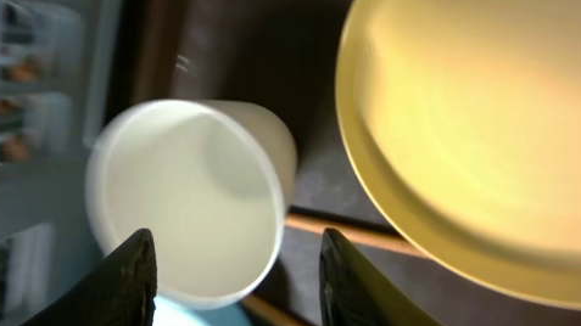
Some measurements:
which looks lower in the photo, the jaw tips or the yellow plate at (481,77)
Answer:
the jaw tips
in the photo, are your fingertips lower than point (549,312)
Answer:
no
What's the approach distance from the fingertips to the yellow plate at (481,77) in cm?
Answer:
about 9.8 centimeters
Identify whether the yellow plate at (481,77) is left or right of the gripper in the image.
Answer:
right
